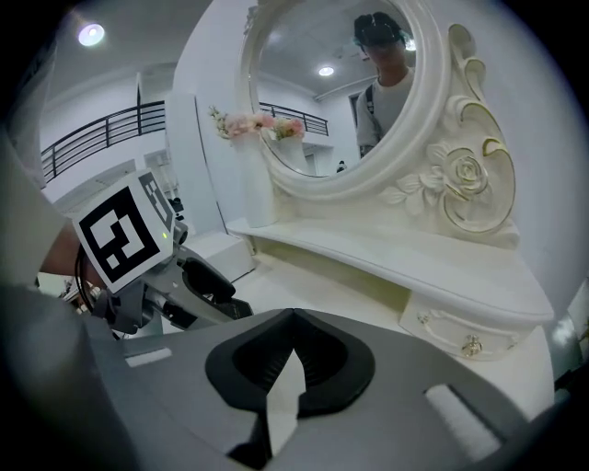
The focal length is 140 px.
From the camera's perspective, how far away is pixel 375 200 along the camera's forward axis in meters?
0.222

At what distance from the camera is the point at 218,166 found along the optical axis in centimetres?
76.7

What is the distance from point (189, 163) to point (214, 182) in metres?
0.265

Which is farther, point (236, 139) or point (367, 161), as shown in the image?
point (236, 139)

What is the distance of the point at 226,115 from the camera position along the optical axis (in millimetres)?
259

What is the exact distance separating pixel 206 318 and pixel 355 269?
0.270 m

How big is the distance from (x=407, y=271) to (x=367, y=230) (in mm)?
122

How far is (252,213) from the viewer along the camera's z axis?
0.357m

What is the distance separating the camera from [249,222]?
0.375 m

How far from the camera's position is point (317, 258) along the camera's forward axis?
34.5cm

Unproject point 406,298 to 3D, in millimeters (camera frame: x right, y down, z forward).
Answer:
(183, 97, 179)

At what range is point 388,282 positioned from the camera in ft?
0.721

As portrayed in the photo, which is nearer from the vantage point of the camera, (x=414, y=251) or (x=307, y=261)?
(x=414, y=251)

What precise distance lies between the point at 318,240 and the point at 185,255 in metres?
0.197

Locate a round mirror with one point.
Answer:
[323,84]

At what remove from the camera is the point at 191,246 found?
1.291 ft

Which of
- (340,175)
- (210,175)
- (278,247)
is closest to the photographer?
(340,175)

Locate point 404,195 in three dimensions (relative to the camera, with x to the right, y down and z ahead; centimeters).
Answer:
(17.7, -6.9, 18.3)
